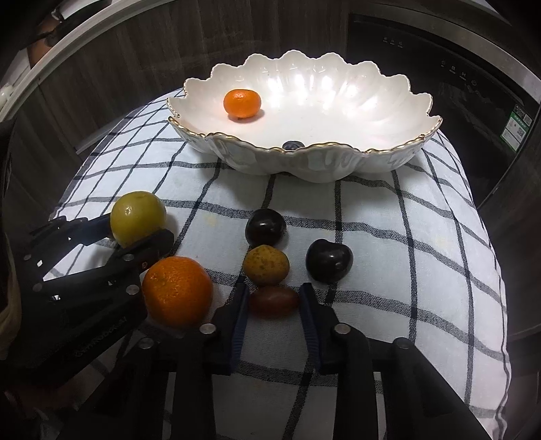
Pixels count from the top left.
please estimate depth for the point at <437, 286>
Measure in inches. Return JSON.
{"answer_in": 4.3}

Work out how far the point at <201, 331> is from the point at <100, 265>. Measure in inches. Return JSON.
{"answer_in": 5.9}

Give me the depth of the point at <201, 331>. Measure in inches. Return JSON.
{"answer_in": 2.9}

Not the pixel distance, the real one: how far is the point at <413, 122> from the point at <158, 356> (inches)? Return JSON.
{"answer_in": 10.5}

